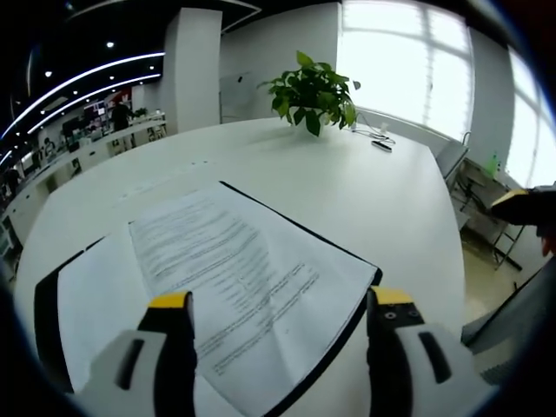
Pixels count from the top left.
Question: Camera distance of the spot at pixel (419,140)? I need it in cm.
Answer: Looks like 152 cm.

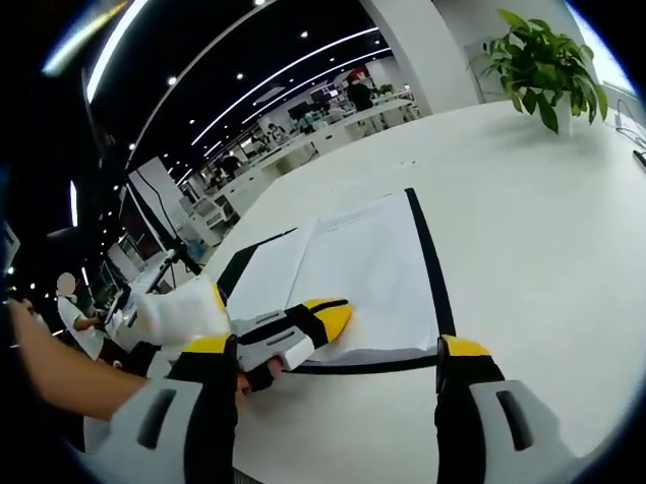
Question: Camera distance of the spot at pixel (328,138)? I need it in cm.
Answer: Looks like 218 cm.

